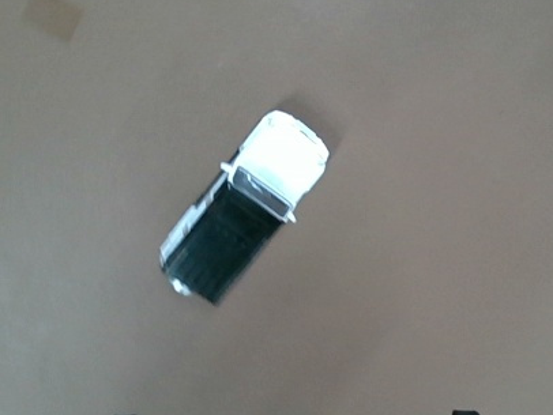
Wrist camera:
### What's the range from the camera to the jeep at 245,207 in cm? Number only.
32.5

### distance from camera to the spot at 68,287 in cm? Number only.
37.7

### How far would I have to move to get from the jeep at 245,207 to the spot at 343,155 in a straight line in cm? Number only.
7.8

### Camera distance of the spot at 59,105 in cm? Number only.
34.3

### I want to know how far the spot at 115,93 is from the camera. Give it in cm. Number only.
34.2

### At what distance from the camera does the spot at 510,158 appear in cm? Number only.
35.5

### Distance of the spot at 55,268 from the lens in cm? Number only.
37.3

